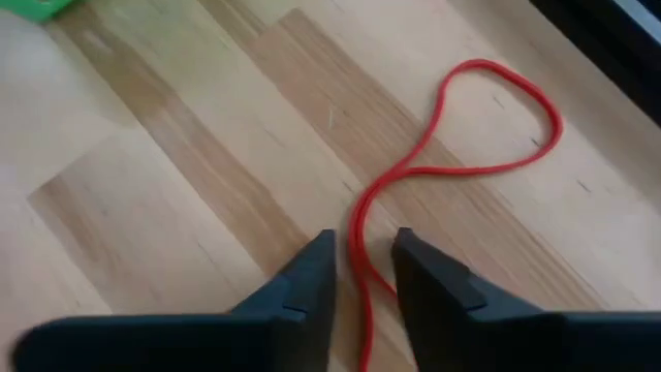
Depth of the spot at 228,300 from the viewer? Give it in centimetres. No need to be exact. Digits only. 11
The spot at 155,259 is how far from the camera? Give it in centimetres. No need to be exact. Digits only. 11
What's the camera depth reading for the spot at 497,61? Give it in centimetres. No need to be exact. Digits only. 12
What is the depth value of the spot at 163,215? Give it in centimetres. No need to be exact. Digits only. 11
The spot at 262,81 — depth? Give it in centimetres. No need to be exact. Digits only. 12
